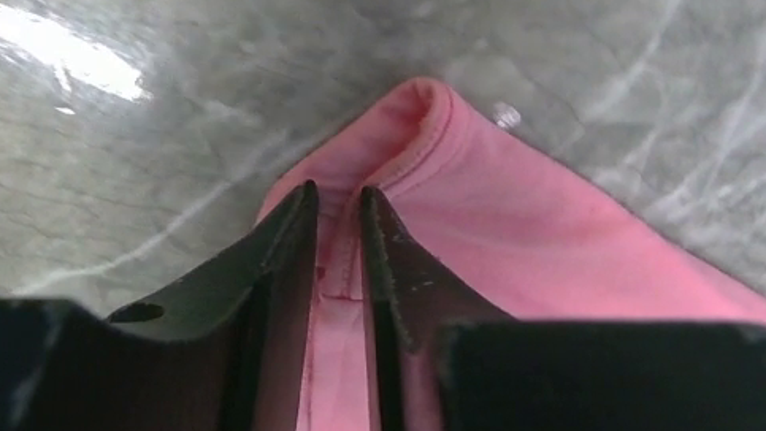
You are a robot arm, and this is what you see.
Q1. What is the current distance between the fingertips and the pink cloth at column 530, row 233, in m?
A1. About 0.057 metres straight-line.

